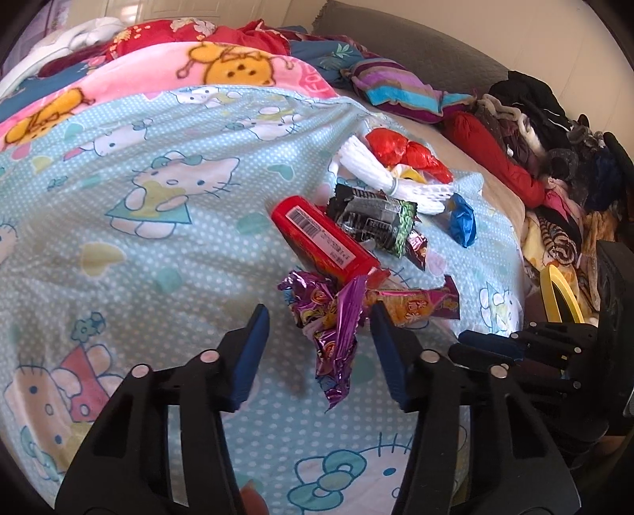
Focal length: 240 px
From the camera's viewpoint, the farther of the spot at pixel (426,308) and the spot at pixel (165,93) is the spot at pixel (165,93).
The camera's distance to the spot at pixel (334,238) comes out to 16 cm.
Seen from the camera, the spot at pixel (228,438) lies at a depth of 9 cm.
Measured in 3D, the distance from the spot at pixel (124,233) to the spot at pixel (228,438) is 15 cm.
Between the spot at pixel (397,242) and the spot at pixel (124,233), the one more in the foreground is the spot at pixel (124,233).
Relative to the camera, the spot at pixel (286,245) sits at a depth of 16 cm.
